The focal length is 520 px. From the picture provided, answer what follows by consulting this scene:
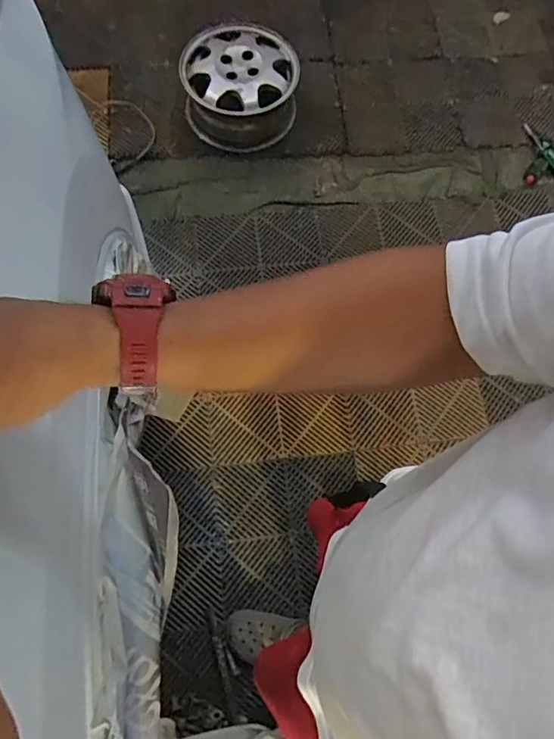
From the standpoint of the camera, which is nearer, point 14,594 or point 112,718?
point 14,594

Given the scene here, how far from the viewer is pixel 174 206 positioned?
1617 millimetres

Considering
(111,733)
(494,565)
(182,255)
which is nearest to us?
(494,565)

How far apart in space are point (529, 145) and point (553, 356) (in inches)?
73.89

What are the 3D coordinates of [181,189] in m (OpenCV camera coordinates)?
(-0.302, -0.567, 1.629)

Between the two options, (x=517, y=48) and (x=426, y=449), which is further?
(x=517, y=48)

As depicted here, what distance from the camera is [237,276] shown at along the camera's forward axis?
156.7 centimetres

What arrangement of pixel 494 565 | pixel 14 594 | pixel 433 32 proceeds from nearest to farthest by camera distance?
pixel 494 565 < pixel 14 594 < pixel 433 32

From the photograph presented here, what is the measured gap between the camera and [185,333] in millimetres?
314

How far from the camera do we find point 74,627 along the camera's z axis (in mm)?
426

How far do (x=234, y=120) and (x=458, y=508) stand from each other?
1568mm

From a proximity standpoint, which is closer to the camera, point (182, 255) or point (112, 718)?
point (112, 718)

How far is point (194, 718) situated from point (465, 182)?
69.04 inches

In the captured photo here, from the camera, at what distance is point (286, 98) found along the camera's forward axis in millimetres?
1560

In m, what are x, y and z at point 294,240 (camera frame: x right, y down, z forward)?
(0.056, -0.408, 1.631)

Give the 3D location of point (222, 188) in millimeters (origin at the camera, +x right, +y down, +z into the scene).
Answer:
(-177, -586, 1668)

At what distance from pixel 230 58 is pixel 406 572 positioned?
1724 mm

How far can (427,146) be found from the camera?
1749 mm

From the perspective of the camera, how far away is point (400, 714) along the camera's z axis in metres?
0.293

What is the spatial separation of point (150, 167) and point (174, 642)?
53.78 inches

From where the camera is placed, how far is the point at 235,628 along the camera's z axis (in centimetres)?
127.4

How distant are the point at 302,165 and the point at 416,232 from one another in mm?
430

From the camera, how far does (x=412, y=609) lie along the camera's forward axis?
0.312 metres
